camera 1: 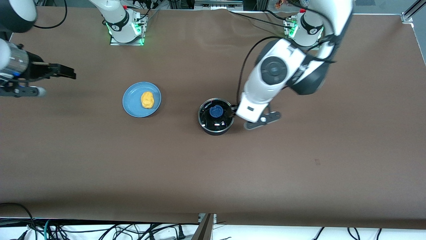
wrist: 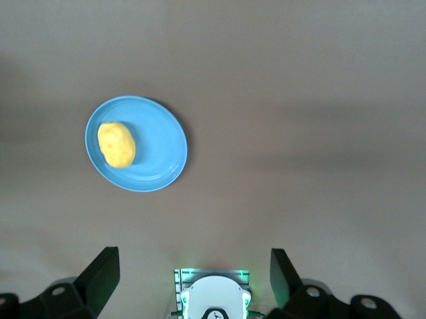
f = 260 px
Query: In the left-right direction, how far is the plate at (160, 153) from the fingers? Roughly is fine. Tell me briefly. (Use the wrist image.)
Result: For the plate at (160, 153): 9 cm to the left.
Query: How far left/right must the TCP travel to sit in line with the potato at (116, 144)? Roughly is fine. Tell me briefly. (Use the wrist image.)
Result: 16 cm to the left, more or less.
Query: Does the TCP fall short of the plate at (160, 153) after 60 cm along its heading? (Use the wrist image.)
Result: No.
